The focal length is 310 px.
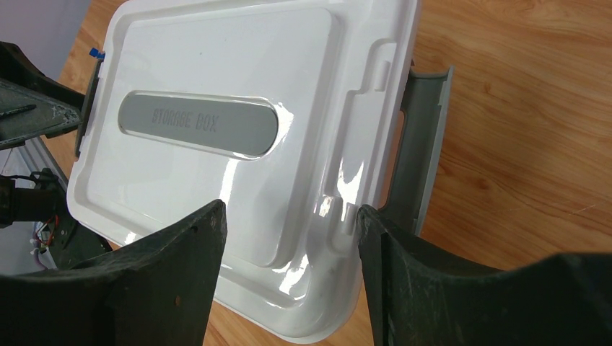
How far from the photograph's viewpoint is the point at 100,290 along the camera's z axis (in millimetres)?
57

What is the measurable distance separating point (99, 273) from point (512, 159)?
28.3 cm

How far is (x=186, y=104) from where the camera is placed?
0.720 feet

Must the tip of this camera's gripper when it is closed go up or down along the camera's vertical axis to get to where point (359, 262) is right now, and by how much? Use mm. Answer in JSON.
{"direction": "down", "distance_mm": 26}

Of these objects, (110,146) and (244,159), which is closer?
(244,159)

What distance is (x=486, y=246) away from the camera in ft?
0.817

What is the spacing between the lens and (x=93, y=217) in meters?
0.254

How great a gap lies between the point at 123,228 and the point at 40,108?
0.439 ft

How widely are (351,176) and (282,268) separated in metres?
0.062

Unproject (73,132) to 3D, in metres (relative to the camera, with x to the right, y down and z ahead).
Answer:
(-0.466, -0.079, 0.624)

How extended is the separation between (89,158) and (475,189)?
339mm

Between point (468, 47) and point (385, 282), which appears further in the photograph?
point (468, 47)

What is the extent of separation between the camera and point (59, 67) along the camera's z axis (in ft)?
2.427

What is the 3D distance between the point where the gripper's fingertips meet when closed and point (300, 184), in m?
0.019

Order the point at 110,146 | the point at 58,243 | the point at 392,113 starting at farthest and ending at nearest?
the point at 58,243, the point at 110,146, the point at 392,113

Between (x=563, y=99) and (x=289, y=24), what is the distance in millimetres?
220

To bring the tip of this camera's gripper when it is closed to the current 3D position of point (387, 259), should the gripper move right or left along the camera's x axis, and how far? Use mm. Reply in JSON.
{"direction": "right", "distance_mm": 32}

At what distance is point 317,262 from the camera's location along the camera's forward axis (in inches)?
6.01

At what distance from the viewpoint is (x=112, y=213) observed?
0.247m

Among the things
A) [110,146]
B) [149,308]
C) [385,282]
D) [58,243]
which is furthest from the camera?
[58,243]

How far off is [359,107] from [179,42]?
16.1 cm

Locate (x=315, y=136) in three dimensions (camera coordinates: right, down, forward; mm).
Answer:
(6, -18, 165)

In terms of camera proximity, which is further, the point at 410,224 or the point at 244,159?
the point at 244,159

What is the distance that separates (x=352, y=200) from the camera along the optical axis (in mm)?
149

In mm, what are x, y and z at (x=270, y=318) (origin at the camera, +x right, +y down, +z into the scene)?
(-17, 76, 159)

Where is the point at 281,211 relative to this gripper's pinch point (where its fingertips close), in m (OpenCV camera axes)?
(-0.006, 0.004, 0.017)

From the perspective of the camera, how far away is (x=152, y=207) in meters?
0.222
